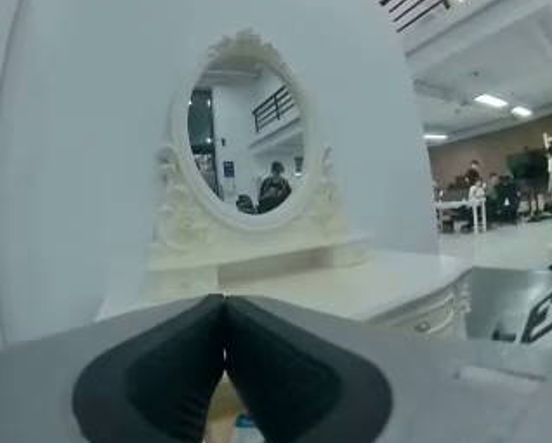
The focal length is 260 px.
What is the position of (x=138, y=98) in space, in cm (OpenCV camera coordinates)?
(-42.3, -37.8, 67.7)

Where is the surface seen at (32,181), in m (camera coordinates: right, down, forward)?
(-0.691, -0.087, 0.549)

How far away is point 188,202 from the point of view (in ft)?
2.420

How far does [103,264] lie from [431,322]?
875 millimetres

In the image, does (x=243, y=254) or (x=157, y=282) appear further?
(x=243, y=254)

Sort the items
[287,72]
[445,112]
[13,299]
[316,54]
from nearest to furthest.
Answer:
[13,299], [287,72], [316,54], [445,112]

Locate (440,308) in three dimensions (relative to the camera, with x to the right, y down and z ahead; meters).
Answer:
(0.409, 0.223, 0.629)

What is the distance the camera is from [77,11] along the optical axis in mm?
544

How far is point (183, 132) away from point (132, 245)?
0.373 meters

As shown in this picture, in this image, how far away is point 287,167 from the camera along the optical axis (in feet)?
3.099

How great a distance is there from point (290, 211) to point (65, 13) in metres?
1.062

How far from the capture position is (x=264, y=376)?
90 mm

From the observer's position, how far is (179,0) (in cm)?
71.0

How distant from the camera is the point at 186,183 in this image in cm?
73.0

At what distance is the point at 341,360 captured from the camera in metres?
0.071

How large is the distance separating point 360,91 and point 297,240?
2.499 ft

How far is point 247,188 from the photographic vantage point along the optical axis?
0.865m

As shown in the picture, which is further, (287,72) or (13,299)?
(287,72)

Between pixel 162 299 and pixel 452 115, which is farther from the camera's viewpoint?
pixel 452 115

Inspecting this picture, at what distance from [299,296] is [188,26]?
3.083ft

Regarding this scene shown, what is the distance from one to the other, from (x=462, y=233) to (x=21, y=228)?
24.739 ft

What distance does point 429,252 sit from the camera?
1.343 meters

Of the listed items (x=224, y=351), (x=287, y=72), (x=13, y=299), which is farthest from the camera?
(x=287, y=72)
